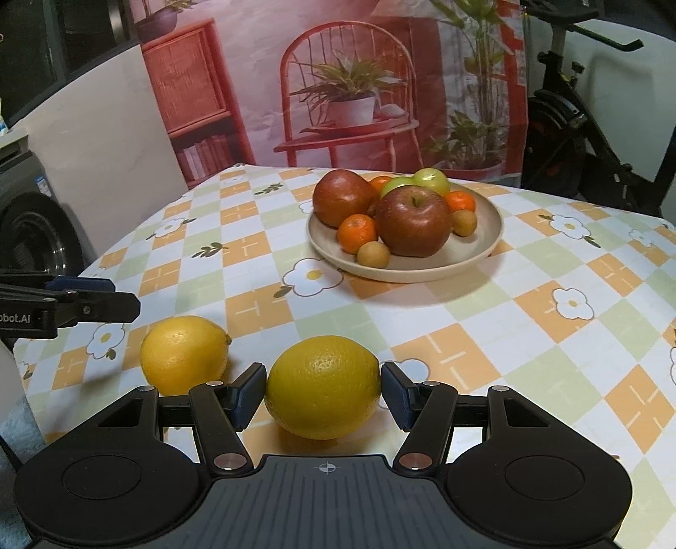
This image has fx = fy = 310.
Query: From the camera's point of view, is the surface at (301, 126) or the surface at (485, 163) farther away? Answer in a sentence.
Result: I'd go with the surface at (485, 163).
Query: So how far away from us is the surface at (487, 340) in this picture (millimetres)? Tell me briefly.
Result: Somewhere near 198 millimeters.
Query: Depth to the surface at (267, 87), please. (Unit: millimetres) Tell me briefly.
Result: Roughly 706 millimeters.
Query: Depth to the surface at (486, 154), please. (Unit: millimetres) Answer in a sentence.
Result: I'd estimate 971 millimeters.
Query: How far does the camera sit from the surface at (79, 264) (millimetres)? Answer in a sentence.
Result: I'd estimate 965 millimeters.
